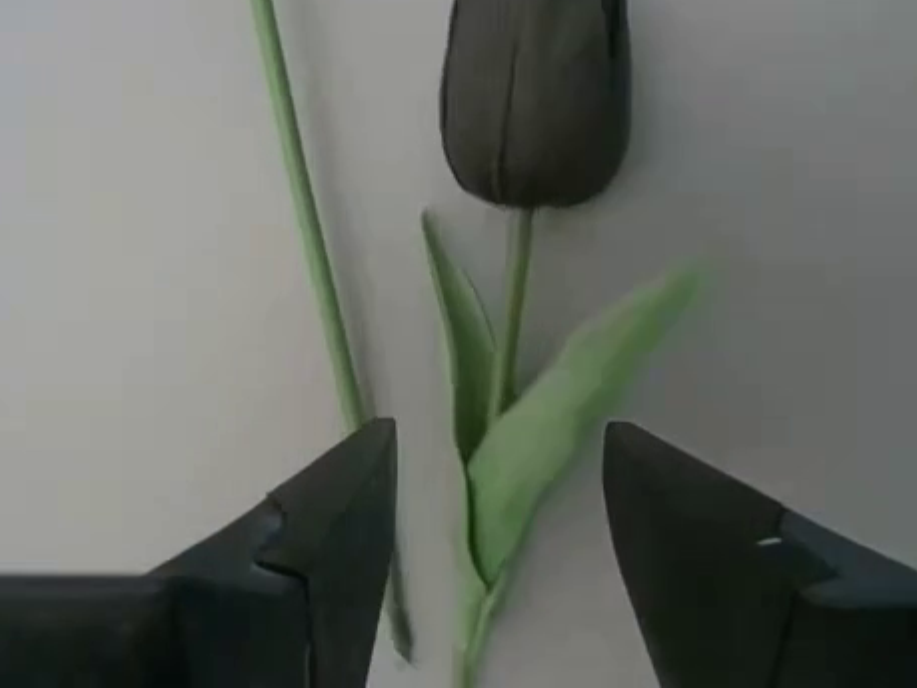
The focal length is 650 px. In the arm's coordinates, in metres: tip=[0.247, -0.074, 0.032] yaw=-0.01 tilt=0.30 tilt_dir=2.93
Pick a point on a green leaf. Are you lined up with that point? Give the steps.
Green leaf: pixel (466, 327)
Where the gripper would land: (536, 378)
Gap right in the picture ≈ -0.018 m
Gap up in the picture ≈ 0.006 m
Picture right, in the arm's axes = (cos(yaw), sin(yaw)) = (cos(-0.01), sin(-0.01)) = (1.000, -0.010)
Picture up, in the arm's axes = (-sin(yaw), cos(yaw)) = (0.010, 1.000)
Move = gap right × picture right + gap up × picture up = -0.018 × (1.000, -0.010) + 0.006 × (0.010, 1.000) = (-0.018, 0.006) m
Goal = tip + move = (0.247, -0.074) + (-0.018, 0.006) = (0.229, -0.068) m
Length of the move = √((-0.018)² + 0.006²) = 0.019 m
Lined up (within 0.02 m)? 0.019 < 0.02, so yes
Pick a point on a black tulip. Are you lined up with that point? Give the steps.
Black tulip: pixel (536, 77)
Where the gripper would land: (536, 378)
Gap right in the picture ≈ -0.001 m
Gap up in the picture ≈ 0.058 m
Picture right, in the arm's axes = (cos(yaw), sin(yaw)) = (cos(-0.01), sin(-0.01)) = (1.000, -0.010)
Picture up, in the arm's axes = (-sin(yaw), cos(yaw)) = (0.010, 1.000)
Move = gap right × picture right + gap up × picture up = -0.001 × (1.000, -0.010) + 0.058 × (0.010, 1.000) = (0.000, 0.058) m
Goal = tip + move = (0.247, -0.074) + (0.000, 0.058) = (0.247, -0.016) m
Length of the move = √(0.000² + 0.058²) = 0.058 m
Lined up (within 0.02 m)? 0.058 ≥ 0.02, so no
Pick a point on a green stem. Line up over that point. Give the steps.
Green stem: pixel (278, 57)
Where the gripper would land: (536, 378)
Gap right in the picture ≈ -0.066 m
Gap up in the picture ≈ 0.066 m
Picture right, in the arm's axes = (cos(yaw), sin(yaw)) = (cos(-0.01), sin(-0.01)) = (1.000, -0.010)
Picture up, in the arm's axes = (-sin(yaw), cos(yaw)) = (0.010, 1.000)
Move = gap right × picture right + gap up × picture up = -0.066 × (1.000, -0.010) + 0.066 × (0.010, 1.000) = (-0.065, 0.067) m
Goal = tip + move = (0.247, -0.074) + (-0.065, 0.067) = (0.182, -0.007) m
Length of the move = √((-0.065)² + 0.067²) = 0.093 m
Already lined up (within 0.02 m)? 0.093 ≥ 0.02, so no
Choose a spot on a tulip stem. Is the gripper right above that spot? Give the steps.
Tulip stem: pixel (524, 225)
Where the gripper would land: (536, 378)
Gap right in the picture ≈ -0.006 m
Gap up in the picture ≈ 0.030 m
Picture right, in the arm's axes = (cos(yaw), sin(yaw)) = (cos(-0.01), sin(-0.01)) = (1.000, -0.010)
Picture up, in the arm's axes = (-sin(yaw), cos(yaw)) = (0.010, 1.000)
Move = gap right × picture right + gap up × picture up = -0.006 × (1.000, -0.010) + 0.030 × (0.010, 1.000) = (-0.006, 0.030) m
Goal = tip + move = (0.247, -0.074) + (-0.006, 0.030) = (0.241, -0.044) m
Length of the move = √((-0.006)² + 0.030²) = 0.031 m
Lined up (within 0.02 m)? 0.031 ≥ 0.02, so no
